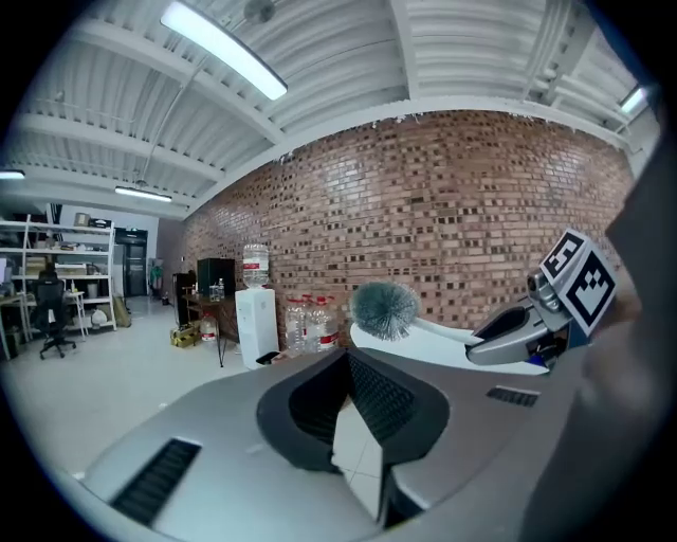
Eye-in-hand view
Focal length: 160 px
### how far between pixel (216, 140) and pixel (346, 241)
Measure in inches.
About 96.7 in

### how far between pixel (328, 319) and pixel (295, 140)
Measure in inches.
About 80.5 in

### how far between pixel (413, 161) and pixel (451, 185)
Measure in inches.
About 14.7 in

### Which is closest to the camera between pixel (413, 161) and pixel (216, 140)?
Pixel (413, 161)

